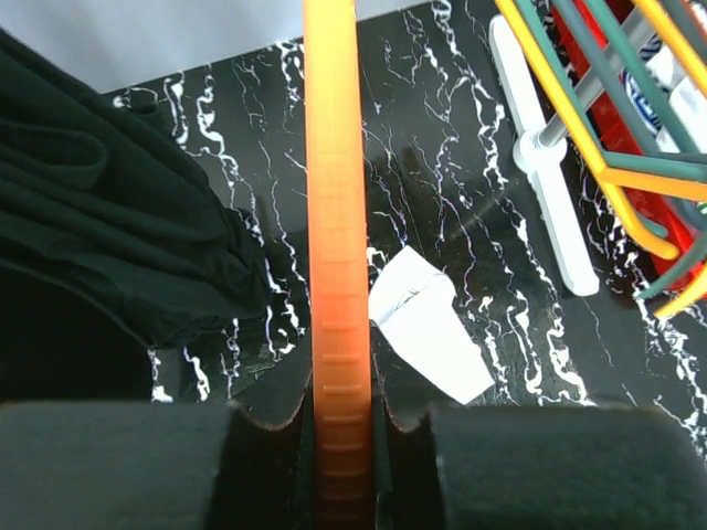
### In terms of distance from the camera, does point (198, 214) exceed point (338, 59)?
yes

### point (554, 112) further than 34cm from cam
yes

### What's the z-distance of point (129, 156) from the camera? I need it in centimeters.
26.9cm

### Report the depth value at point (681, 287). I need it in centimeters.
50.7cm

